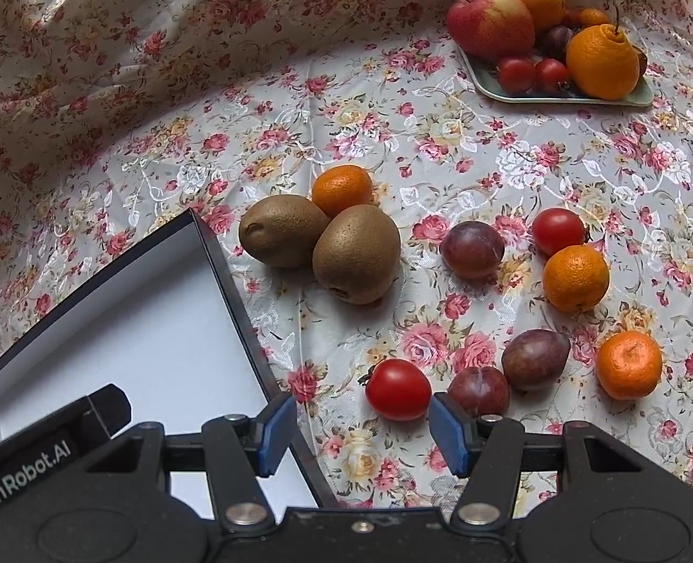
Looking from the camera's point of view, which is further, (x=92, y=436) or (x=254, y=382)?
(x=254, y=382)

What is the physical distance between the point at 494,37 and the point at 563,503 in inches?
12.58

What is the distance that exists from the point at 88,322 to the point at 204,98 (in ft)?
0.782

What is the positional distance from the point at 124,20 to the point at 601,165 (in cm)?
45.3

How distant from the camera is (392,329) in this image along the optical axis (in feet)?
0.770

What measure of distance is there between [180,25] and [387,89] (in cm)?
20.5

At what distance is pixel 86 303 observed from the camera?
0.839 ft

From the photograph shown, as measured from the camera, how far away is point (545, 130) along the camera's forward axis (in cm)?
26.8

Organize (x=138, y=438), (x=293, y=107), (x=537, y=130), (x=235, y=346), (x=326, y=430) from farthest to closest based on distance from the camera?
(x=293, y=107) > (x=537, y=130) > (x=235, y=346) > (x=326, y=430) > (x=138, y=438)

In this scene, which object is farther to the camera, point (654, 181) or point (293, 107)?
point (293, 107)

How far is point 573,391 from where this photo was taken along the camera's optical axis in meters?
0.201

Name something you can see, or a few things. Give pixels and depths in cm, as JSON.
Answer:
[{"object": "pale tray", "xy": [492, 88], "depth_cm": 28.6}, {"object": "red tomato", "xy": [397, 388], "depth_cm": 19.9}, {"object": "plum", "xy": [477, 390], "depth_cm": 18.8}, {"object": "kiwis", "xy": [282, 230], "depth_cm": 22.2}, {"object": "box", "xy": [153, 338], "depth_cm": 26.0}, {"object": "apple", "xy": [491, 20], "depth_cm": 24.5}]

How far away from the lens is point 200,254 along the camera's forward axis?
0.276 meters

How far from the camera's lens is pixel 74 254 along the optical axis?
1.032ft

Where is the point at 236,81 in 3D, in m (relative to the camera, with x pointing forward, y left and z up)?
(0.351, 0.111, 0.201)

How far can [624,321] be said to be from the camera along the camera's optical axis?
0.681 ft

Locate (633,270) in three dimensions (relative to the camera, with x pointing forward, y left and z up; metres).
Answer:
(0.217, -0.193, 0.010)

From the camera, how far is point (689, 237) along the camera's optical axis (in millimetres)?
214
